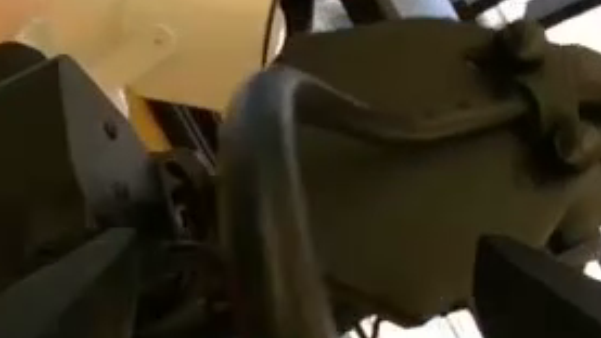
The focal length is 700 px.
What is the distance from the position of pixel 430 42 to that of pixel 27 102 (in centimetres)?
9.5

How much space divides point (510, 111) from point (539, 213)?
0.022 meters

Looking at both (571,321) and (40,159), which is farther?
(40,159)

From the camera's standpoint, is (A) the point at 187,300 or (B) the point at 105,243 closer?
(B) the point at 105,243

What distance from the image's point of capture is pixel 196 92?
424mm

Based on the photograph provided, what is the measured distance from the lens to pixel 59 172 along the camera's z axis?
0.501 ft

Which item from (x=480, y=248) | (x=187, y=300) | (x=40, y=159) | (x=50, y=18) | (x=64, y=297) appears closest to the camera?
(x=64, y=297)

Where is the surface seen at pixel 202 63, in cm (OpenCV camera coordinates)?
(-5.8, -6.2, 40.6)

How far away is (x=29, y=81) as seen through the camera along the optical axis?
16.6 cm

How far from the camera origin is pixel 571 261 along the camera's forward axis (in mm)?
227

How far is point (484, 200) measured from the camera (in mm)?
150

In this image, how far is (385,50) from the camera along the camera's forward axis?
15.1cm

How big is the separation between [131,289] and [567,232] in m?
0.164

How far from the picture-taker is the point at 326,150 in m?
0.142

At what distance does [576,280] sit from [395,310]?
58 millimetres

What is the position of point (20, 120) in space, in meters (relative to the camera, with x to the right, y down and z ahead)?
(-0.067, -0.012, 0.162)

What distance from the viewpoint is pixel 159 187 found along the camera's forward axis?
19.6 centimetres

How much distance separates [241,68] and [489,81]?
256 mm

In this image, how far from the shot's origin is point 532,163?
15.5 centimetres

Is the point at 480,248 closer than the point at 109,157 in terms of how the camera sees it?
Yes

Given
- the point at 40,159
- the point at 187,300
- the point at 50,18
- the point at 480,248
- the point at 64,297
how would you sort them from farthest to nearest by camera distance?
the point at 50,18, the point at 187,300, the point at 40,159, the point at 480,248, the point at 64,297

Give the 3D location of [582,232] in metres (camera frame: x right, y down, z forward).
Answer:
(0.088, 0.020, 0.229)

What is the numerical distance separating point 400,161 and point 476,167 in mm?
17
